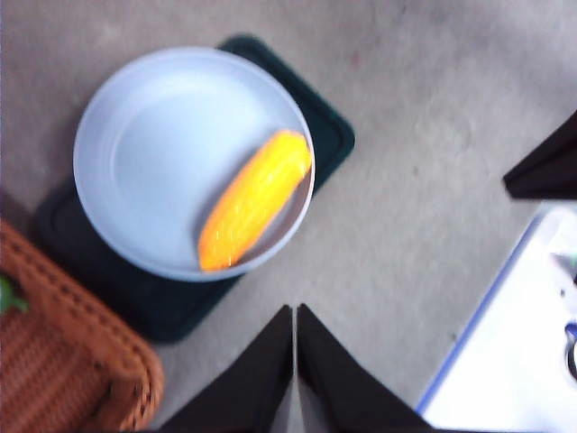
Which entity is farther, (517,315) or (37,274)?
(517,315)

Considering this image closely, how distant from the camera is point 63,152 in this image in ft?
1.202

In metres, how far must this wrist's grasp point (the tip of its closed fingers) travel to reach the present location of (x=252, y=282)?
0.250

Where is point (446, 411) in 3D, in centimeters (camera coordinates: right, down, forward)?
(13.7, 17.7, 37.3)

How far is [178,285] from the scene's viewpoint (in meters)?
0.351

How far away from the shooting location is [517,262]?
424 millimetres

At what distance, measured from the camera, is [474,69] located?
470 mm

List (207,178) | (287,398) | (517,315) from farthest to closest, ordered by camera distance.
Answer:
(517,315) > (207,178) > (287,398)

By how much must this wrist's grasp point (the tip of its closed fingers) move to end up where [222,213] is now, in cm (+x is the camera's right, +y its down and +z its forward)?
(-6.2, -3.3, 22.0)

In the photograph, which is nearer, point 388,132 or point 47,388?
point 47,388

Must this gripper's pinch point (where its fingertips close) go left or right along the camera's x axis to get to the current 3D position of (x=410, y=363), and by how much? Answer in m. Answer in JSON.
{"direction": "right", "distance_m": 0.105}

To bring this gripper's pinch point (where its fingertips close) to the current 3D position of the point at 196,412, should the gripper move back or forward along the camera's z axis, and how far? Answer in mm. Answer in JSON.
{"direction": "back", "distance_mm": 52}

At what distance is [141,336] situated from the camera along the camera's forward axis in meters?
0.337

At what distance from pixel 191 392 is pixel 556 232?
15.67 inches

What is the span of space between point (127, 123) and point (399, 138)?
269 millimetres

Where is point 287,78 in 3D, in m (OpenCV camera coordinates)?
(-0.008, -0.142, 0.420)

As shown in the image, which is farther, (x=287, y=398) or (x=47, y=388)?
(x=47, y=388)

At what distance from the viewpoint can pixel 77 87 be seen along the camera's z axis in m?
0.382

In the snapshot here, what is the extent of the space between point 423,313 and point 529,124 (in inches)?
10.07

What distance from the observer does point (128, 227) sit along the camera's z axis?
34.8 centimetres

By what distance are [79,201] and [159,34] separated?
7.24 inches

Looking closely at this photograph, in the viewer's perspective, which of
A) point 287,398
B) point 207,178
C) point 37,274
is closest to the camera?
point 287,398

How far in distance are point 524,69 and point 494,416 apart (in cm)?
38.2

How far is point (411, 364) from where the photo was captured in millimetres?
379

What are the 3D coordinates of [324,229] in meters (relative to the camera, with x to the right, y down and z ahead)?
(0.028, 0.012, 0.394)

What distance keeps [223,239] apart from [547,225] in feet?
1.130

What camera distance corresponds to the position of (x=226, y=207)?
1.129 ft
